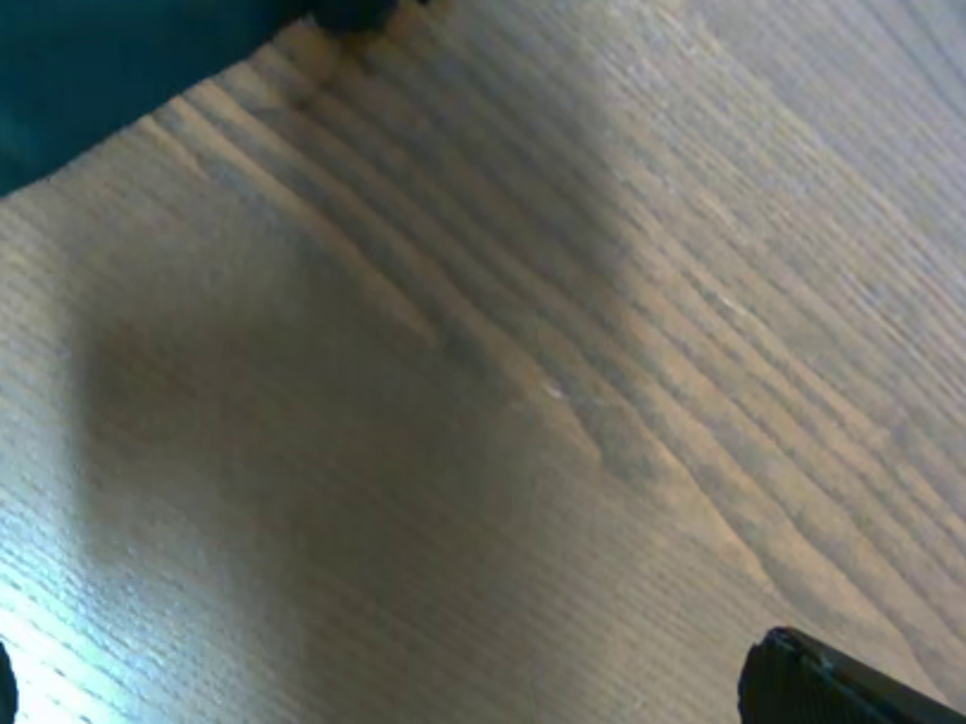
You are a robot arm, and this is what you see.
**Question:** How far is the wood grain at (548,351) in front of your fingers, counting only the gripper's forward direction, in m? Digits only.
**Answer:** 0.138

**Question:** How far do the fingertips need to slide left or right to match up with the wood grain at (548,351), in m?
**Answer:** right by 0.049

